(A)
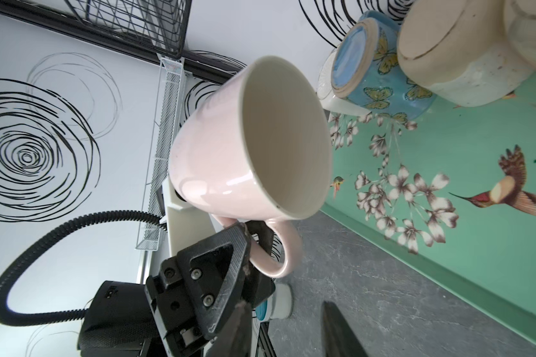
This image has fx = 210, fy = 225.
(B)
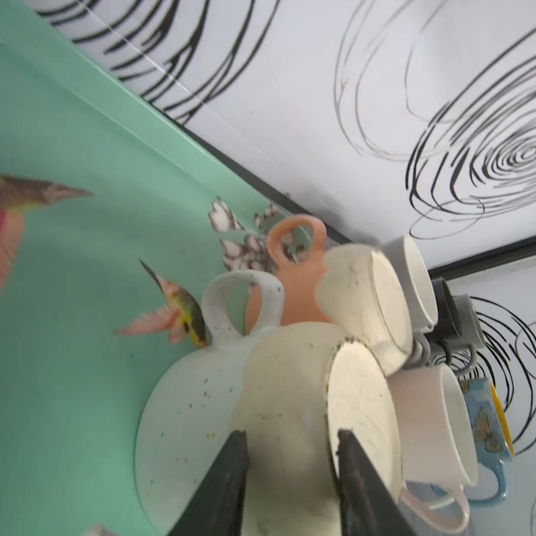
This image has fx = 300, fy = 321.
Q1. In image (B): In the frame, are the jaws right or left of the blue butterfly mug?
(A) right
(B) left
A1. B

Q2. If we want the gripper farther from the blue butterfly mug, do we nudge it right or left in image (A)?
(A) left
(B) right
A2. A

